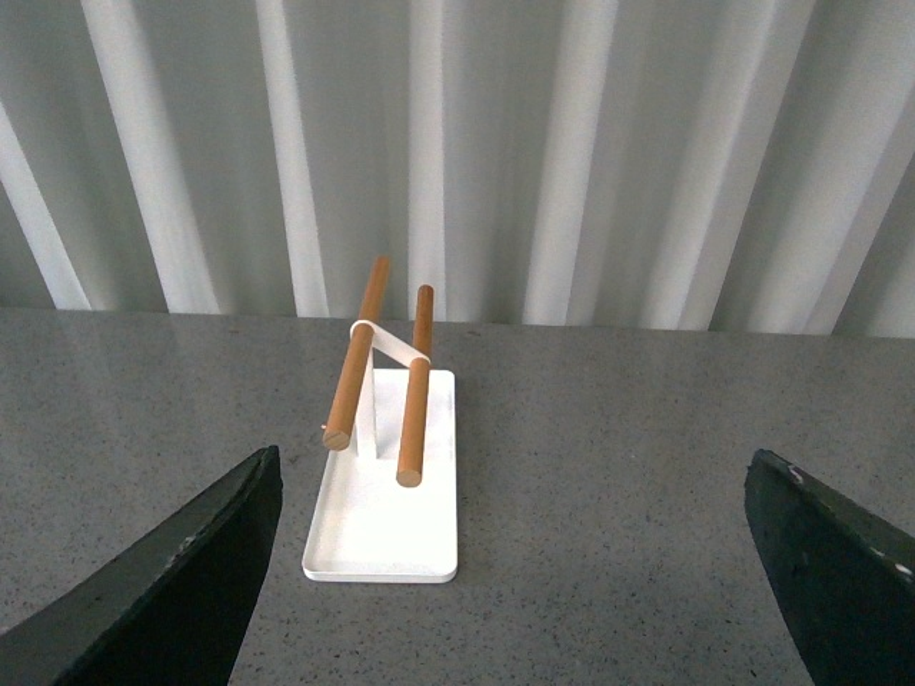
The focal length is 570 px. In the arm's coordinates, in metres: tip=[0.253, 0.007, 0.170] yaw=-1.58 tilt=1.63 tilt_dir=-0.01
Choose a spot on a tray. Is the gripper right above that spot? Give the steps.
Tray: pixel (386, 500)
Where the gripper would land: below the image
Offset right in the image ≈ -0.057 m
Offset up in the image ≈ 0.270 m
Image right, in the arm's axes = (cos(yaw), sin(yaw)) = (cos(-1.58), sin(-1.58)) = (-0.009, -1.000)
Image up, in the arm's axes = (-sin(yaw), cos(yaw)) = (1.000, -0.009)
Move = offset right * image right + offset up * image up = -0.057 * (-0.009, -1.000) + 0.270 * (1.000, -0.009) = (0.271, 0.055) m
Target = tip + move = (0.253, 0.007) + (0.271, 0.055) = (0.524, 0.062) m
Distance to move = sqrt(0.271^2 + 0.055^2) = 0.277 m
Lined up (within 0.02 m)? 0.277 >= 0.02, so no
